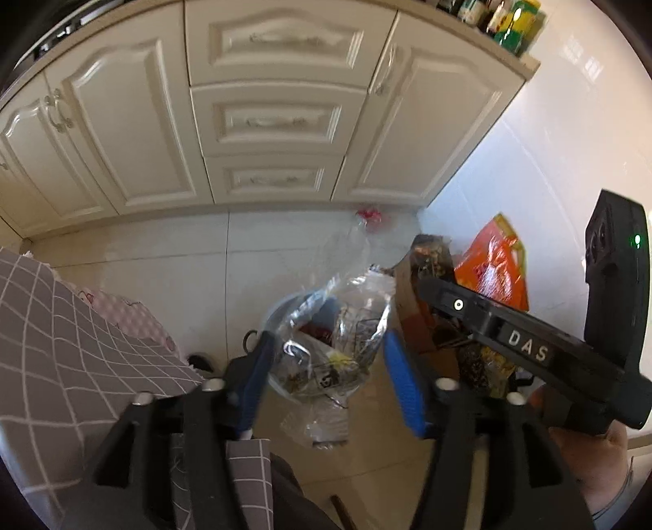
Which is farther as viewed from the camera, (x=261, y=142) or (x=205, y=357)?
(x=205, y=357)

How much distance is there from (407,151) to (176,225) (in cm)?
83.6

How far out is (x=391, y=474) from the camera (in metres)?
0.61

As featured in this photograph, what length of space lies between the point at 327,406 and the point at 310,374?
0.02m

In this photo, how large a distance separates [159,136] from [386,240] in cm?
85.2

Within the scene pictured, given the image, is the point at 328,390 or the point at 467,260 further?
the point at 467,260

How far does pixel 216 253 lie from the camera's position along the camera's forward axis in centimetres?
80.0

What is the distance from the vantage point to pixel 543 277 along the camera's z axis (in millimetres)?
460

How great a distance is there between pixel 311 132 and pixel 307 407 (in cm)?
62.7

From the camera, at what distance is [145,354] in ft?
0.80

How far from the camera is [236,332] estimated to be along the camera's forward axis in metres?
0.72

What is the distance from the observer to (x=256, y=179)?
0.71 meters

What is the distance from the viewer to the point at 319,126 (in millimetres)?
554

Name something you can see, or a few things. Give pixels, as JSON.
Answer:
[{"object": "crumpled clear plastic bag", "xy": [346, 310]}]

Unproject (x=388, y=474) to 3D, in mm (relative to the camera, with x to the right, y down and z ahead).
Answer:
(201, 665, 615)

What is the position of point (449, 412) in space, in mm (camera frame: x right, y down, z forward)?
(37, 43, 62)

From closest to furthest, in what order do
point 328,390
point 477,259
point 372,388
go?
1. point 328,390
2. point 477,259
3. point 372,388

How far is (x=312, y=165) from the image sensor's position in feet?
2.26
